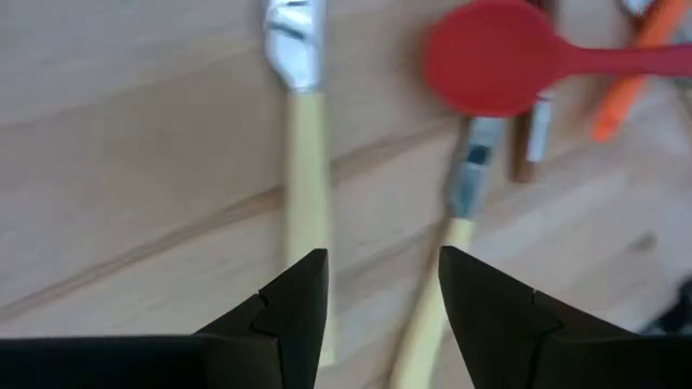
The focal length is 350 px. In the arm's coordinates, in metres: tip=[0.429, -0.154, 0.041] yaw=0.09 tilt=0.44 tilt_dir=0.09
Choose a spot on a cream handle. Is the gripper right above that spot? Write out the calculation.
Cream handle: pixel (308, 217)
Where the gripper would land: (340, 221)
Gap right in the image ≈ -0.013 m
Gap up in the image ≈ 0.004 m
Image right, in the arm's axes = (cos(yaw), sin(yaw)) = (cos(0.09), sin(0.09)) = (0.996, 0.090)
Image up, in the arm's axes = (-sin(yaw), cos(yaw)) = (-0.090, 0.996)
Move = gap right * image right + gap up * image up = -0.013 * (0.996, 0.090) + 0.004 * (-0.090, 0.996) = (-0.013, 0.003) m
New position = tip + move = (0.429, -0.154) + (-0.013, 0.003) = (0.416, -0.151) m
Distance to move = sqrt((-0.013)^2 + 0.003^2) = 0.013 m
Lined up (within 0.02 m)? 0.013 < 0.02, so yes
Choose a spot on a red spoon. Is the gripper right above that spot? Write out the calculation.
Red spoon: pixel (498, 55)
Where the gripper would land: (340, 221)
Gap right in the image ≈ 0.060 m
Gap up in the image ≈ 0.061 m
Image right, in the arm's axes = (cos(yaw), sin(yaw)) = (cos(0.09), sin(0.09)) = (0.996, 0.090)
Image up, in the arm's axes = (-sin(yaw), cos(yaw)) = (-0.090, 0.996)
Move = gap right * image right + gap up * image up = 0.060 * (0.996, 0.090) + 0.061 * (-0.090, 0.996) = (0.054, 0.066) m
New position = tip + move = (0.429, -0.154) + (0.054, 0.066) = (0.483, -0.088) m
Distance to move = sqrt(0.054^2 + 0.066^2) = 0.085 m
Lined up (within 0.02 m)? 0.085 >= 0.02, so no
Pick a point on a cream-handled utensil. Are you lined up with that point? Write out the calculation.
Cream-handled utensil: pixel (294, 17)
Where the gripper would land: (340, 221)
Gap right in the image ≈ -0.013 m
Gap up in the image ≈ 0.071 m
Image right, in the arm's axes = (cos(yaw), sin(yaw)) = (cos(0.09), sin(0.09)) = (0.996, 0.090)
Image up, in the arm's axes = (-sin(yaw), cos(yaw)) = (-0.090, 0.996)
Move = gap right * image right + gap up * image up = -0.013 * (0.996, 0.090) + 0.071 * (-0.090, 0.996) = (-0.019, 0.070) m
New position = tip + move = (0.429, -0.154) + (-0.019, 0.070) = (0.410, -0.084) m
Distance to move = sqrt((-0.019)^2 + 0.070^2) = 0.073 m
Lined up (within 0.02 m)? 0.073 >= 0.02, so no
